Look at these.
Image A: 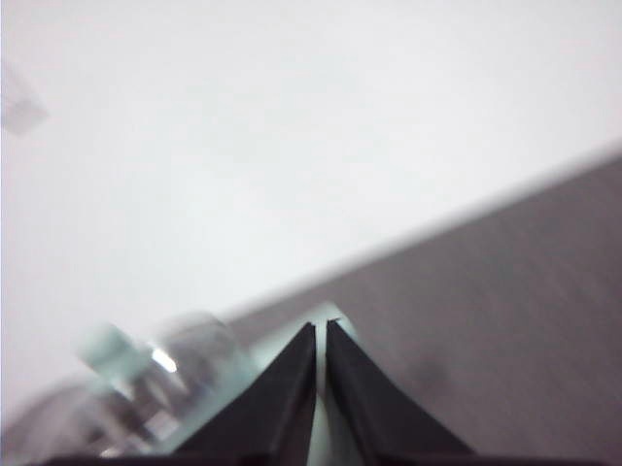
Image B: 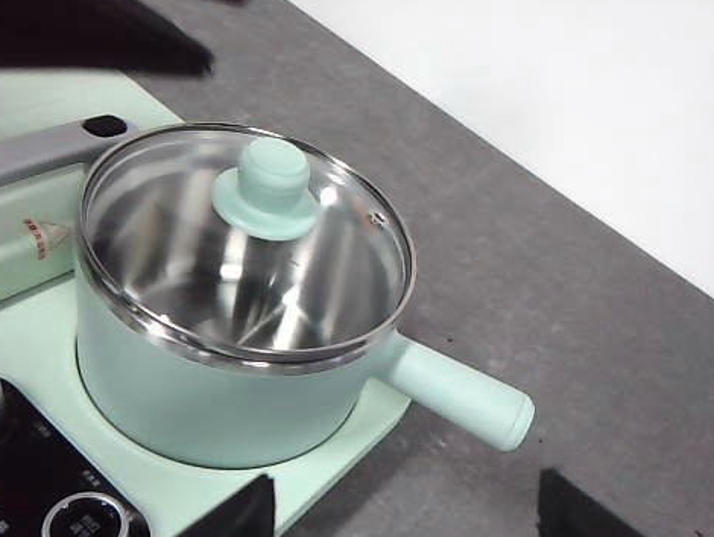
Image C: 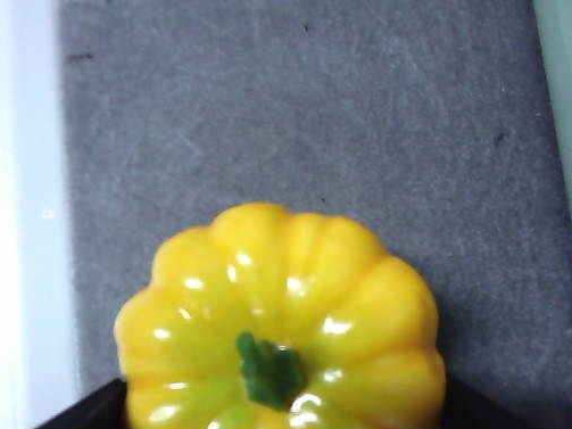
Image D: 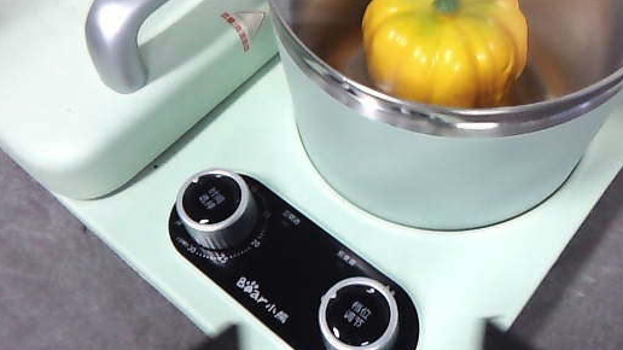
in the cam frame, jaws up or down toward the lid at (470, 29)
Up, toward the lid at (470, 29).
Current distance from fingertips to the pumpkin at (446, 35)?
17.2 cm, roughly.
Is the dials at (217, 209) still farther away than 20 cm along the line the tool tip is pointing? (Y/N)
N.
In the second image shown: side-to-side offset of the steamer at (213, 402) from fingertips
Close to 8.4 cm to the left.
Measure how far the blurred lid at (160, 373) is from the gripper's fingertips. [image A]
The fingertips are 25.5 cm from the blurred lid at (160, 373).
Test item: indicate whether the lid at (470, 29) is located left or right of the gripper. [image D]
Right, that's it.
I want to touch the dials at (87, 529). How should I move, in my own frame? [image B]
Approximately 13.0 cm to the left, 10.5 cm down and 12.8 cm forward.
